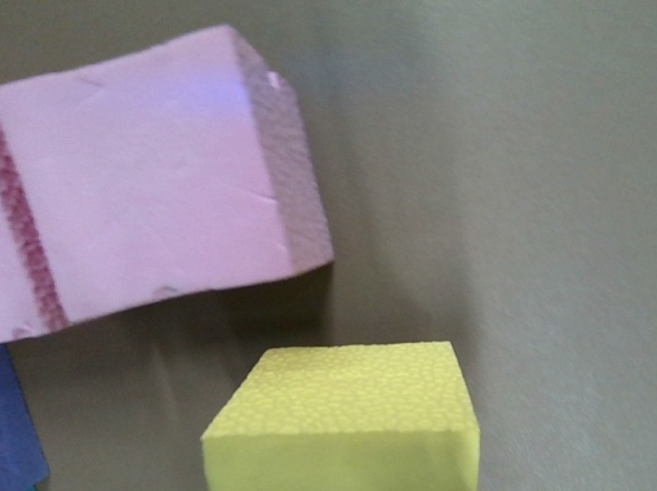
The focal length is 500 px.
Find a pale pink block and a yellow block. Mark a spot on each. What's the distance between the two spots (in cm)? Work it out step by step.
Pale pink block: at (164, 168), depth ≈ 11.7 cm
Yellow block: at (342, 451), depth ≈ 10.3 cm
Offset in the image plane ≈ 7.6 cm
Depth offset = 11.7 − 10.3 = 1.4 cm
Distance = √(offset in the image plane² + depth offset²) = √(7.6² + 1.4²) = 7.7 cm
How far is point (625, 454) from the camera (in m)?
0.186
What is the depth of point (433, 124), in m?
0.170
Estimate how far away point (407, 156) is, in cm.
17.2
